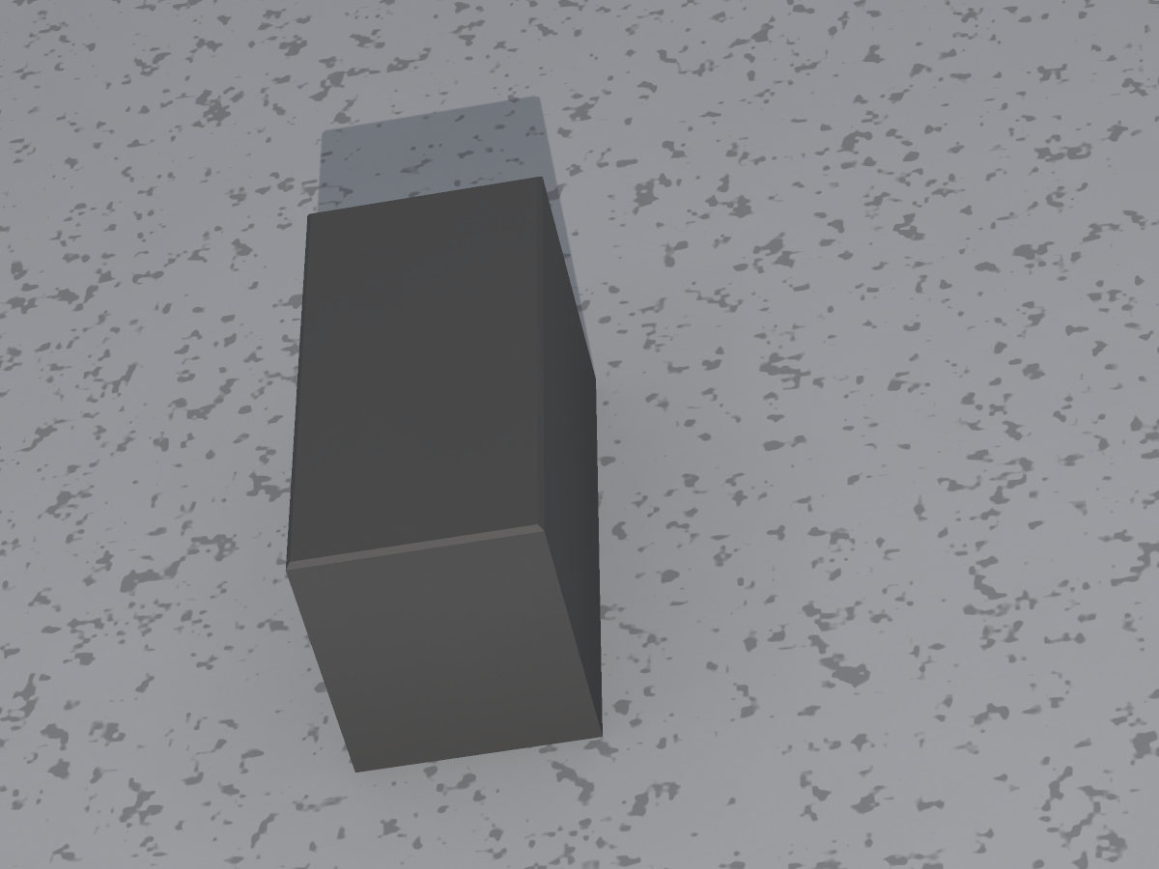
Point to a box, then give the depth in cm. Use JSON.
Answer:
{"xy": [446, 478], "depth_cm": 62.2}

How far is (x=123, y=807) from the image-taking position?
65.0 cm

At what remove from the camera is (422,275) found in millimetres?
658

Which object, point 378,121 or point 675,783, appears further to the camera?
point 378,121

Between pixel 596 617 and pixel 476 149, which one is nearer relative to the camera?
pixel 596 617

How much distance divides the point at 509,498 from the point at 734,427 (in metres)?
0.080

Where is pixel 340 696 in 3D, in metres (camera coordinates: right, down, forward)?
(-0.036, 0.040, 0.633)

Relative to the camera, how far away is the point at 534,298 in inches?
25.53

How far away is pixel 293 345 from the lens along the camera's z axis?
2.378ft

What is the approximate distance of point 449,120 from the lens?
2.504 ft

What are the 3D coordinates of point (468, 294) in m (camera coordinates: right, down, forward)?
(-0.017, -0.022, 0.652)

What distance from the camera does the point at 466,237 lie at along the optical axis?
0.663 meters

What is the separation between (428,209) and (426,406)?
48 millimetres

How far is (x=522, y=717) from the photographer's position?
63.7 cm

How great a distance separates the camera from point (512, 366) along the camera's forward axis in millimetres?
638

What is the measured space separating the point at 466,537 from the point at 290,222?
15.3 cm

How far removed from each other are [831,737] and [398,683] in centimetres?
6.6

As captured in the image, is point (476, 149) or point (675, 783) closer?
point (675, 783)
